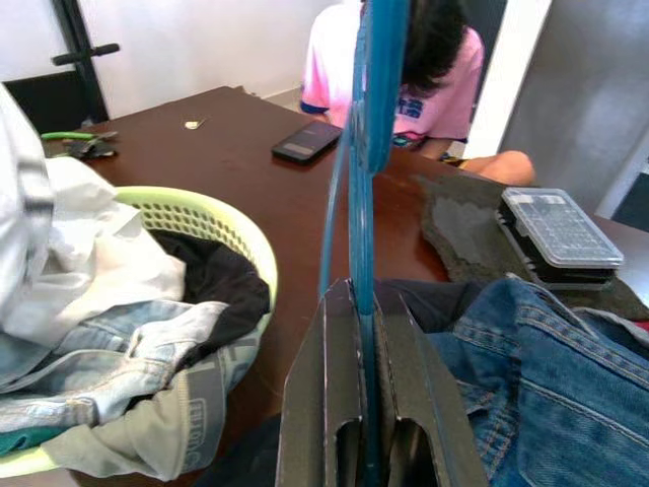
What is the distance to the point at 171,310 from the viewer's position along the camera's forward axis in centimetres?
36.0

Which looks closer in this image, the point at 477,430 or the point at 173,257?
the point at 477,430

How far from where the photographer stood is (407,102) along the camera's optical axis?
962 mm

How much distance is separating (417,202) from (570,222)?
21.8cm

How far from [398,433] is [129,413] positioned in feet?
0.802

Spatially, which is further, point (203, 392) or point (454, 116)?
point (454, 116)

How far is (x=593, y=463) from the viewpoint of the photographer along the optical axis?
0.581 ft

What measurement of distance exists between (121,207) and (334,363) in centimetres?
44.6

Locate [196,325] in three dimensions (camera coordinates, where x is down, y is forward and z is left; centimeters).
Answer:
(7.2, 32.3, 9.9)

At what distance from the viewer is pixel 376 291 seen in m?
0.095

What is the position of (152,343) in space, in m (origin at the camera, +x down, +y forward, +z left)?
(0.082, 0.304, 0.125)

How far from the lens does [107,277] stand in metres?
0.387

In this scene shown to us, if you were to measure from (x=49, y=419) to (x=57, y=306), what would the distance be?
0.141 metres

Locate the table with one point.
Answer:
(244, 194)

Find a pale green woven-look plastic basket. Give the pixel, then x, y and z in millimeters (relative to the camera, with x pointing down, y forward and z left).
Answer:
[218, 217], at (-17, 444, 111)

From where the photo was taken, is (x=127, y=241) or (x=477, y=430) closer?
(x=477, y=430)

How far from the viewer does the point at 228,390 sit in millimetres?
289

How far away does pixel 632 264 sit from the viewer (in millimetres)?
560

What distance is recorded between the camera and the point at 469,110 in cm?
100.3
